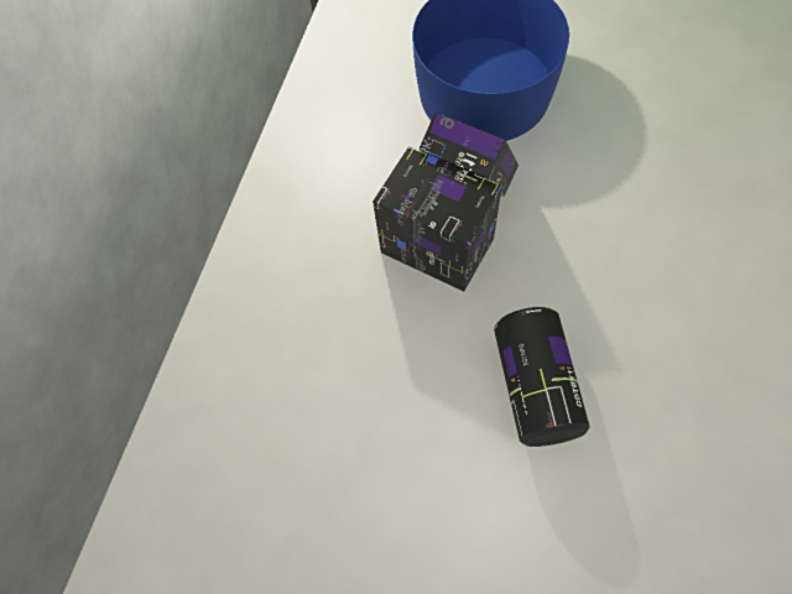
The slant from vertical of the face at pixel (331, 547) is 90°.
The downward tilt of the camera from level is 65°.
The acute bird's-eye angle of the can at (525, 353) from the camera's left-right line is 81°.
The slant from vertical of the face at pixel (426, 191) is 90°.
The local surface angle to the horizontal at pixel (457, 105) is 87°.
